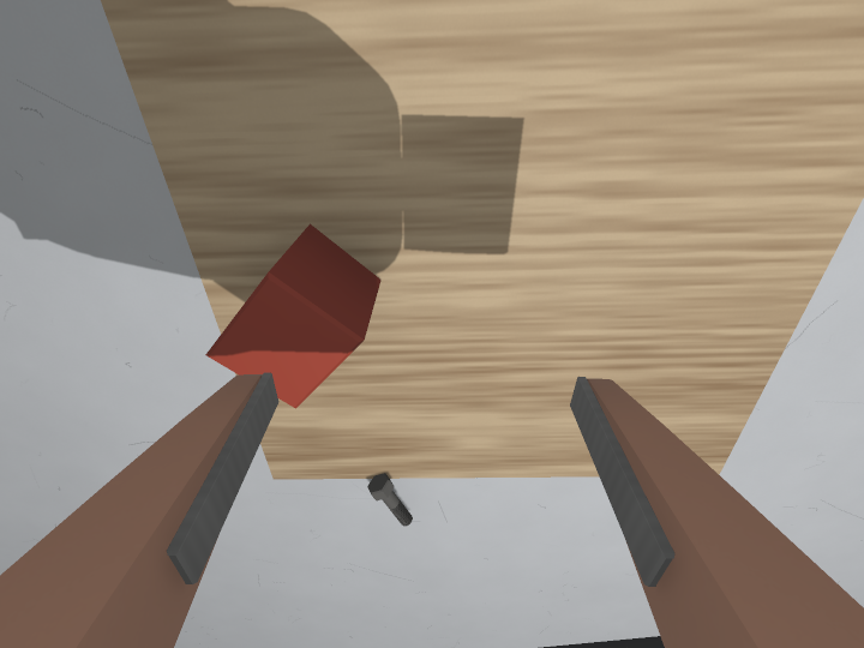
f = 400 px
Operator: how far forward along the gripper's axis is the bolt relative to the finger tips
Measure in millimetres. Format: JSON
Robot: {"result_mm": 65}
Operator: how far forward along the gripper's axis is the block relative to the finger tips
Measure in millimetres. Format: JSON
Robot: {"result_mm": 31}
Operator: how far forward along the gripper's axis is point (408, 425) relative to the finger tips
Measure in millimetres. Format: JSON
Robot: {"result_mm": 77}
Operator: how far forward along the gripper's axis is point (744, 106) relative to the finger tips
Measure in millimetres. Format: JSON
Robot: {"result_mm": 77}
Operator: how far forward along the gripper's axis is point (654, 312) relative to the finger tips
Measure in millimetres. Format: JSON
Robot: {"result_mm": 76}
Operator: What lateral offset do the fingertips have to make up to be aligned with point (654, 312)? Measure in millimetres. Format: JSON Use signs: + is right.
Robot: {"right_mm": 98}
Operator: You're trying to reach the bolt. Move left or right? Format: JSON
Robot: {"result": "left"}
Operator: What's the lateral misalignment of point (744, 106) relative to the jaws? Measure in millimetres. Format: JSON Count right as positive.
Robot: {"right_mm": 105}
